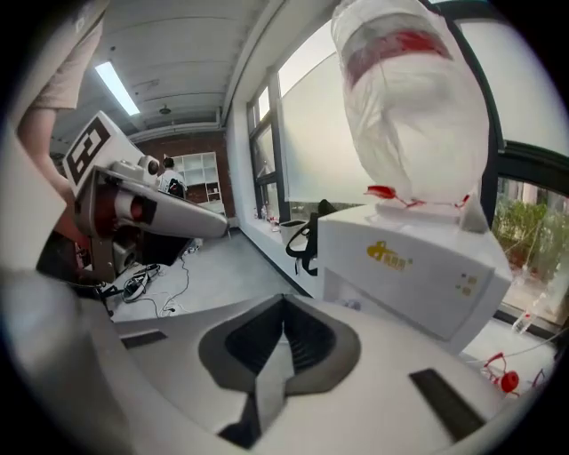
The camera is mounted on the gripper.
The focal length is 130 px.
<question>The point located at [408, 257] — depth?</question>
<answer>About 0.114 m</answer>
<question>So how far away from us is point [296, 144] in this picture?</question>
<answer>About 1.280 m</answer>
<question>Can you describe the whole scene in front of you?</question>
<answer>I'm in an indoor room with a grey floor, large dark-framed windows on the right and a brick wall with white shelving at the far end. A white device with a yellow logo stands close by on the right, with a translucent plastic bag that has a red band above it. On the left there is another piece of equipment with a black-and-white square marker, a person's arm close by, and cables on the floor behind.</answer>
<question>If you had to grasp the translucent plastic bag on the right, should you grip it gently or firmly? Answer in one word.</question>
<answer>Gently</answer>
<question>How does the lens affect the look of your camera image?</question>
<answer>The wide fisheye-style lens bends straight lines and leaves the corners of the image dark.</answer>
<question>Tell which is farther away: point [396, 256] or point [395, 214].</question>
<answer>Point [395, 214]</answer>
